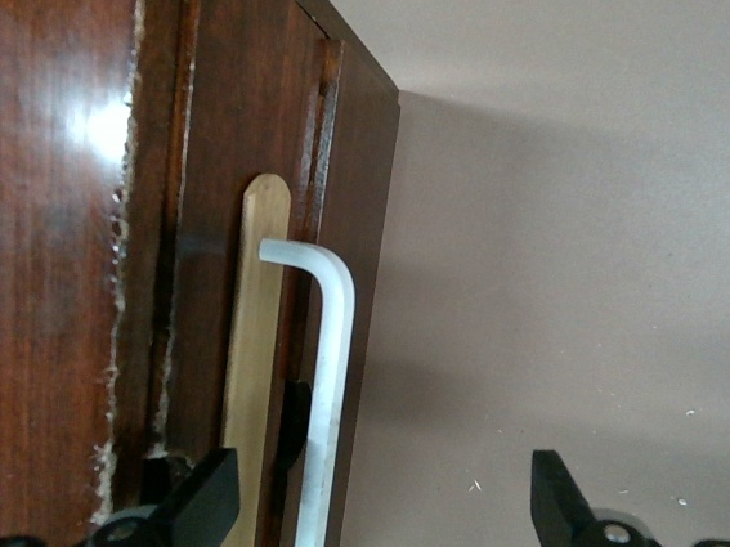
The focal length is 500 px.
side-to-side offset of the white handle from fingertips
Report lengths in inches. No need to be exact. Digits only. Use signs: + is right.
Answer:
-1
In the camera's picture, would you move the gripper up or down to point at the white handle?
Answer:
up
